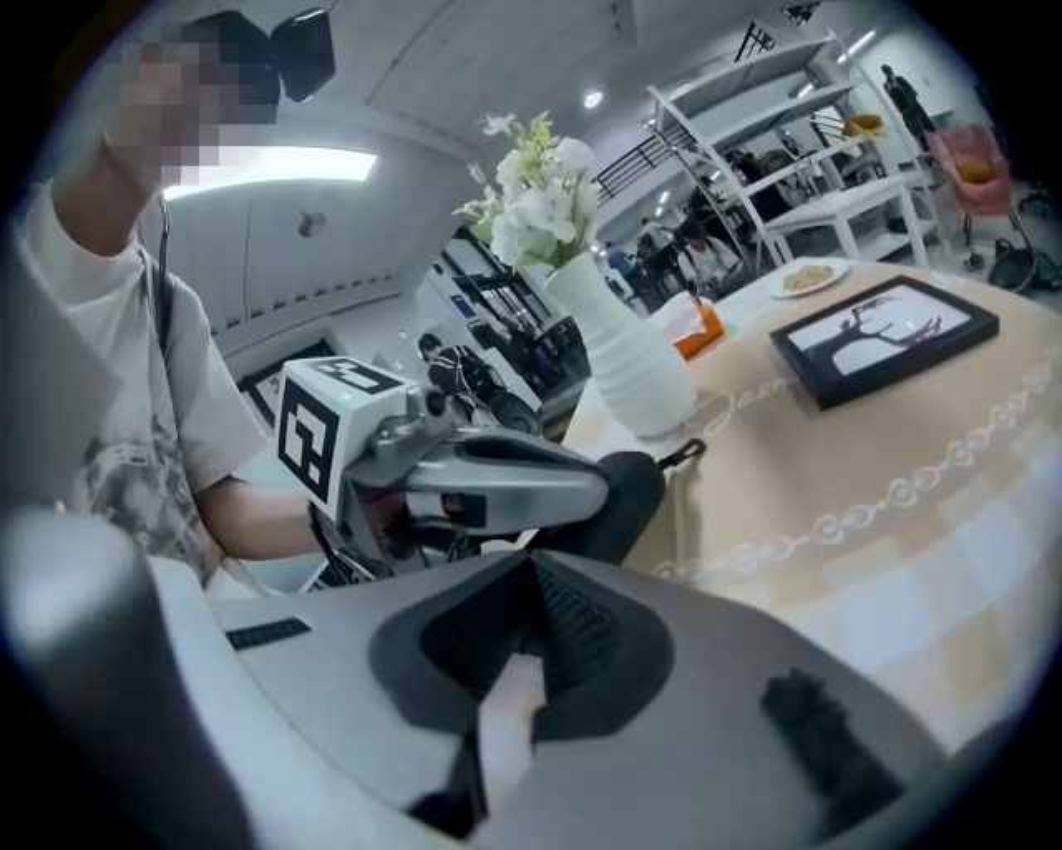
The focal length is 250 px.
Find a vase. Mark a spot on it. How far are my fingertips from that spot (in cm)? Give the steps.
Where the fingertips would meet: at (521, 546), depth ~ 10.7 cm
Vase: at (639, 372), depth ~ 22.7 cm
Ahead = object depth - fingertip depth = 22.7 - 10.7 = 12.0 cm
Right of the fingertips ~ 10.6 cm
Down from the fingertips ~ -10.7 cm
Straight-line distance = sqrt(ahead**2 + right**2 + down**2) = sqrt(12.0**2 + 10.6**2 + (-10.7)**2) = 19.3 cm
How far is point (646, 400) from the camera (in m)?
0.236
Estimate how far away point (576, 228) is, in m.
0.190
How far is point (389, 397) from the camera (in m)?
0.129
